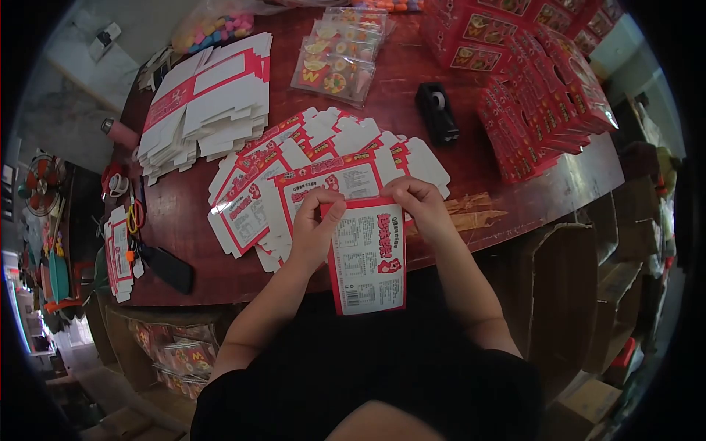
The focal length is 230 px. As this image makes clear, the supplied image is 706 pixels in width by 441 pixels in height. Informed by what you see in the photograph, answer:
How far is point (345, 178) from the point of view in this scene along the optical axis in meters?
0.446

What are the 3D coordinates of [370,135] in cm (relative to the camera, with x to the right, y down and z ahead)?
(5.0, -17.4, 46.8)

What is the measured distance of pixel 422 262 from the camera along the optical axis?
45.0cm

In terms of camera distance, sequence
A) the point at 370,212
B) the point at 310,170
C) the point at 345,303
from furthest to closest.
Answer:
1. the point at 310,170
2. the point at 345,303
3. the point at 370,212

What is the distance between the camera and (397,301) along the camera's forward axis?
1.190 feet

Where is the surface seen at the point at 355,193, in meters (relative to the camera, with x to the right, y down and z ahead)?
(0.016, -0.043, 0.444)

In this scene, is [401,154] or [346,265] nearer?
[346,265]

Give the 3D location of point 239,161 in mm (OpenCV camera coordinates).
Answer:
(-260, -129, 492)

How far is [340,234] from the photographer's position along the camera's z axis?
0.328 metres

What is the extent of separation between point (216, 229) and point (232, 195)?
0.090 m

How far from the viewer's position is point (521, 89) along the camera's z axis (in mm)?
289

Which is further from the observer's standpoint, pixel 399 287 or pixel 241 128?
pixel 241 128

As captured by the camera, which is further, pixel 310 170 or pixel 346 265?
pixel 310 170

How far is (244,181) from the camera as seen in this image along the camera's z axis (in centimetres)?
47.3

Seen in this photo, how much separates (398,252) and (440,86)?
1.287 feet

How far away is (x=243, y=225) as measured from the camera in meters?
0.461

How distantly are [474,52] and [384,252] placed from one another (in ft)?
2.006

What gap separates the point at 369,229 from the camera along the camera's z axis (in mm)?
326

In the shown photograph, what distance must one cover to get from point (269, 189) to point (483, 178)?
1.631 feet

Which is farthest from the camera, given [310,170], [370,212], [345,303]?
[310,170]

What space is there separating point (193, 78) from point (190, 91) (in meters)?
0.052

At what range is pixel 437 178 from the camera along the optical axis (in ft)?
1.486

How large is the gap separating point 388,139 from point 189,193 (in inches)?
20.58
